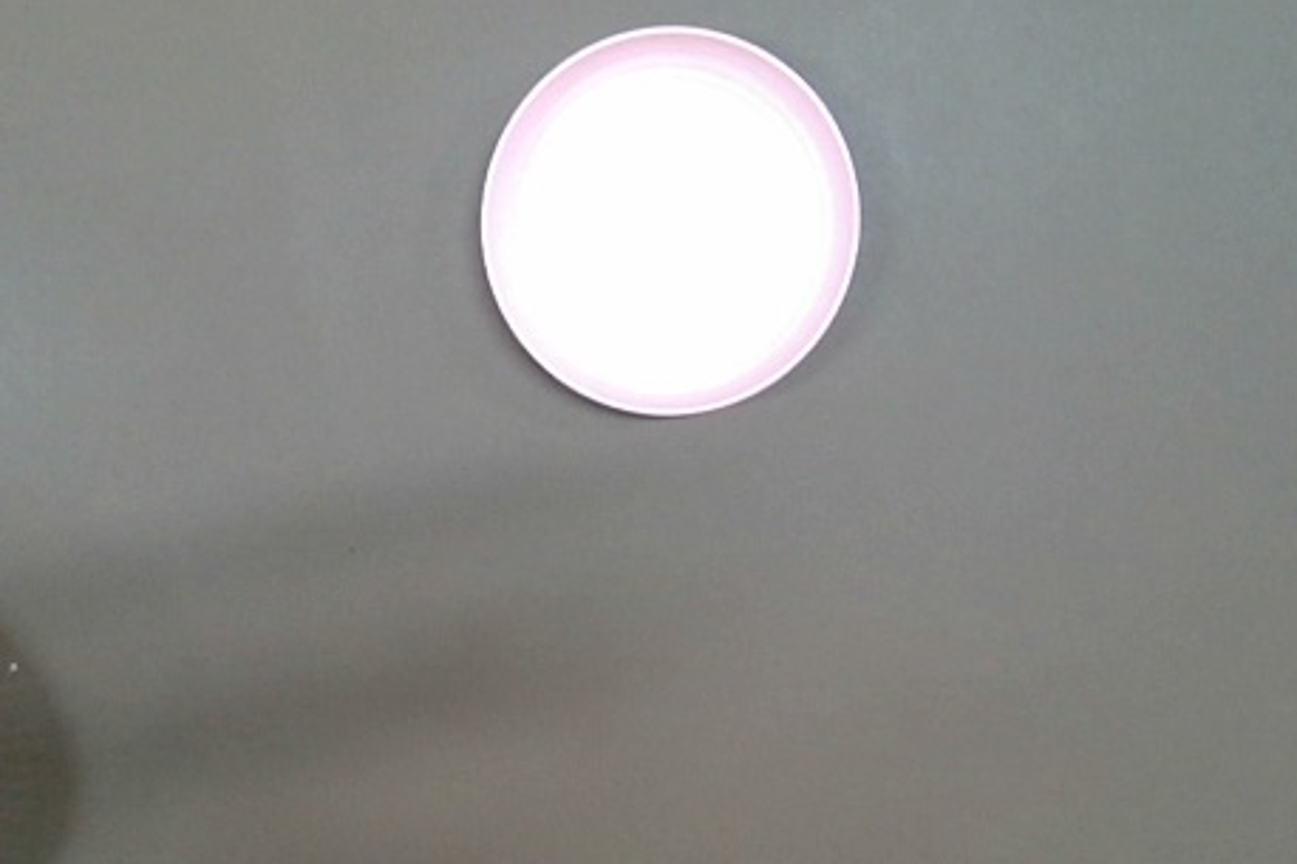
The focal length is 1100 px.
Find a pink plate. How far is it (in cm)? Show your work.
Position in the image: (669, 225)
Edges: (671, 29), (671, 415)
Apparent size = 415 − 29 = 386 px
Physical size ≈ 19.8 cm
Distance from the camera = focal length × physical size ÷ apparent size = 1100 × 19.8 ÷ 386 = 56.4 cm
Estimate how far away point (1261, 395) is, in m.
0.603
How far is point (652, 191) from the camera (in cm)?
58.3
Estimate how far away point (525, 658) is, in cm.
63.7
